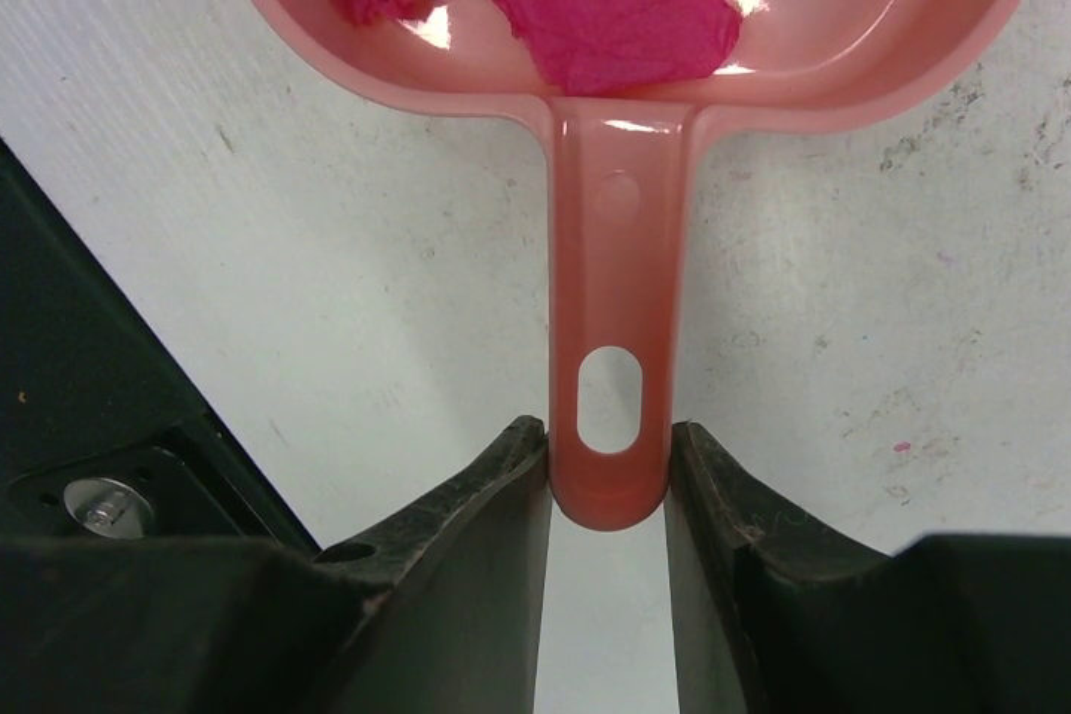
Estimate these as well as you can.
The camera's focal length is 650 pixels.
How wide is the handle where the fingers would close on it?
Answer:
2.4 centimeters
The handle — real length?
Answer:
8.5 centimeters
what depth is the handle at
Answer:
11.4 centimeters
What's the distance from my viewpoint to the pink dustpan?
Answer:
12.9 centimeters
